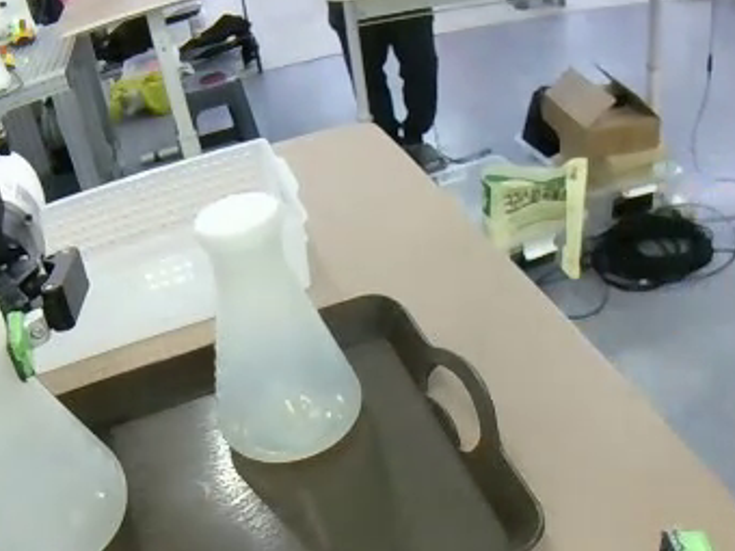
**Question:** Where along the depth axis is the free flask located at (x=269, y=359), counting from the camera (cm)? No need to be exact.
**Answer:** About 48 cm from the camera.

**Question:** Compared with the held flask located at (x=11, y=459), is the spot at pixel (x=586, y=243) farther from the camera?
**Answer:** Yes.

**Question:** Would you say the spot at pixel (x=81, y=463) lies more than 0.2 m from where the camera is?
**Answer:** Yes.

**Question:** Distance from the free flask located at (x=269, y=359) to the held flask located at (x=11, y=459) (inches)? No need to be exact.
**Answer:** Approximately 7 in.

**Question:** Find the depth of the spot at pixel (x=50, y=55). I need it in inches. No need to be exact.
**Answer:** Approximately 98 in.

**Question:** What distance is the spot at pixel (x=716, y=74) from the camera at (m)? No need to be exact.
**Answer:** Estimated at 3.41 m.

